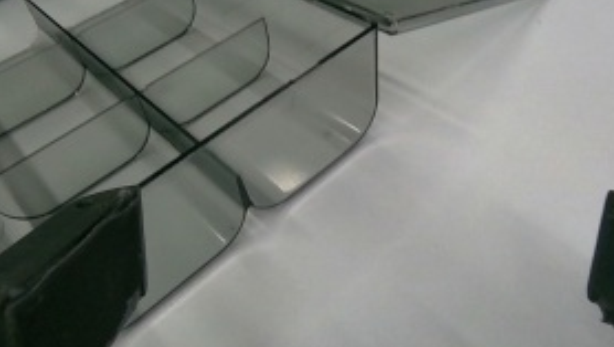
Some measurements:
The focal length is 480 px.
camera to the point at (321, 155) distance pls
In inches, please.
6.5 inches from the camera.
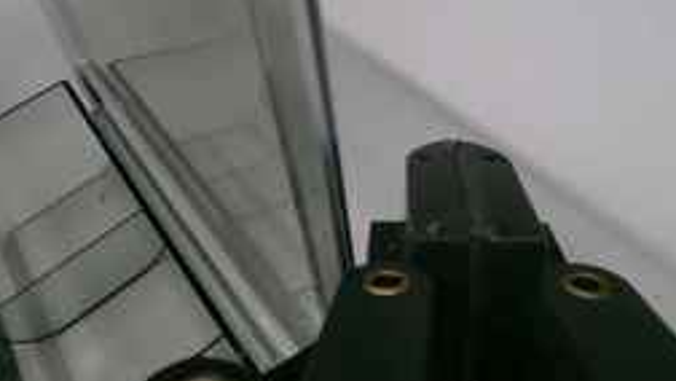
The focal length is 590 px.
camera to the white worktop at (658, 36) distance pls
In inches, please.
8.8 inches from the camera.
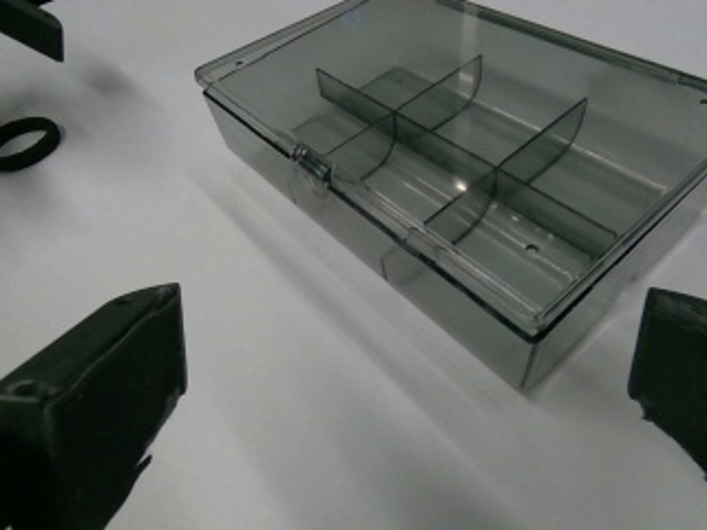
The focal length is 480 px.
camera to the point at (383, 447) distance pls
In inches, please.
6.2 inches from the camera.
